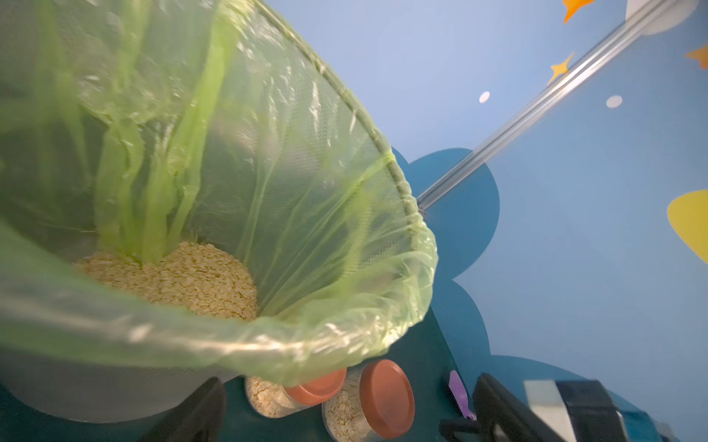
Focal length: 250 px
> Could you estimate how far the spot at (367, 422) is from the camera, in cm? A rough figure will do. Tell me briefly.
Seen from the camera, the spot at (367, 422) lies at a depth of 29cm.
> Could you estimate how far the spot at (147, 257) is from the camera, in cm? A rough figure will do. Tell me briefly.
Seen from the camera, the spot at (147, 257) lies at a depth of 26cm.
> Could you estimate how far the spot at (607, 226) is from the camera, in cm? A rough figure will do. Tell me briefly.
Seen from the camera, the spot at (607, 226) lies at a depth of 52cm.
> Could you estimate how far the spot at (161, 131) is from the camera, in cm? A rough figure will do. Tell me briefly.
Seen from the camera, the spot at (161, 131) lies at a depth of 20cm.
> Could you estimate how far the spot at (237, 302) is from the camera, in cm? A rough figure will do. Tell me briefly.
Seen from the camera, the spot at (237, 302) lies at a depth of 30cm.
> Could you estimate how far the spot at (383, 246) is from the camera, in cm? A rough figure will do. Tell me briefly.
Seen from the camera, the spot at (383, 246) lies at a depth of 18cm.
